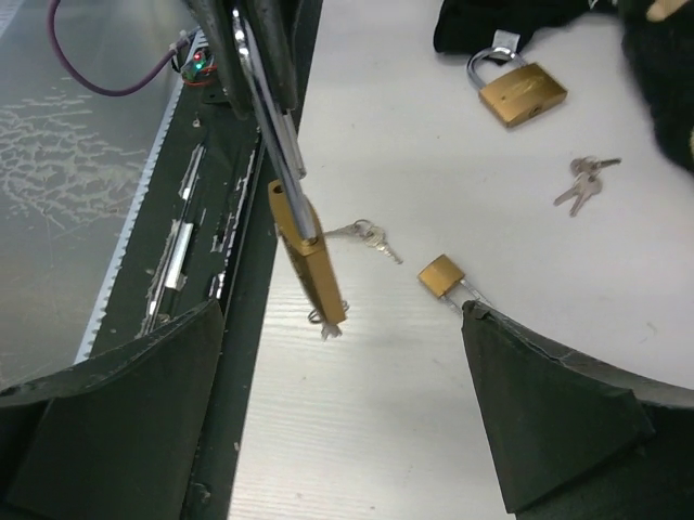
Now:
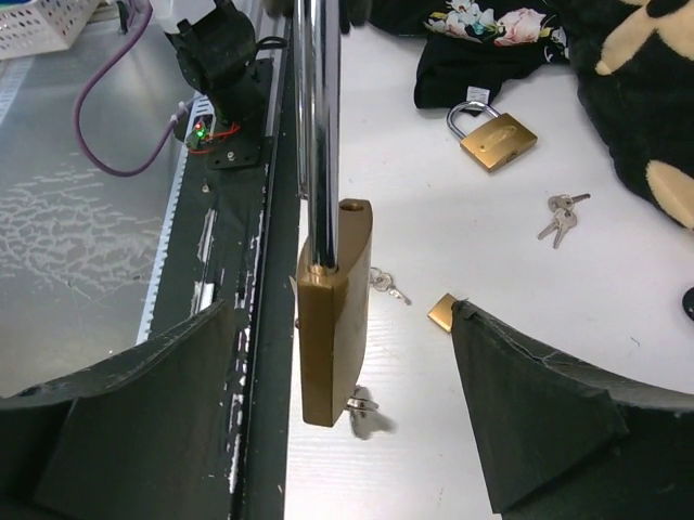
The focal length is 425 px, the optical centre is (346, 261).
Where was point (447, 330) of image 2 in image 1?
[438, 297]
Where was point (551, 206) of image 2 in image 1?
[573, 169]
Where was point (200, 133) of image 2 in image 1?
[198, 65]
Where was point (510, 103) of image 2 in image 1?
[541, 53]
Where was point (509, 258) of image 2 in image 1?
[518, 222]
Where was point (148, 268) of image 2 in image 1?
[126, 202]
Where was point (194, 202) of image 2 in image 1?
[183, 136]
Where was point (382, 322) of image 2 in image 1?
[367, 280]
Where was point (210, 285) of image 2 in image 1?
[189, 225]
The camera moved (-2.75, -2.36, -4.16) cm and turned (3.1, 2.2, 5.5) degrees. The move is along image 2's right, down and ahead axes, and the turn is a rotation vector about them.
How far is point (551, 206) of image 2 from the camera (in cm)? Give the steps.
Match in image 1: (573, 169)
Lens distortion: small
Without the rotation = (573, 169) rotated by (-3.1, -2.2, -5.5) degrees = (542, 174)
Parallax in y = 174 - 206 = -32 px
Pixels from centre = 174 - 261 = -87 px
Depth = (focal length × move down - pixels from centre × move ahead) / parallax = (425 × (-2.36) - (-87) × (-4.16)) / (-32) = (-1003 - 361.92) / (-32) = -1364.92 / (-32) = 42.7 cm
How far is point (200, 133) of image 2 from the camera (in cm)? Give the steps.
Match in image 1: (198, 65)
Lens distortion: small
Without the rotation = (198, 65) rotated by (-3.1, -2.2, -5.5) degrees = (166, 105)
Parallax in x = 166 - 200 = -34 px
Pixels from centre = 166 - 346 = -180 px
Depth = (focal length × move right - pixels from centre × move ahead) / parallax = (425 × (-2.75) - (-180) × (-4.16)) / (-34) = (-1168.75 - 748.8) / (-34) = -1917.55 / (-34) = 56.4 cm
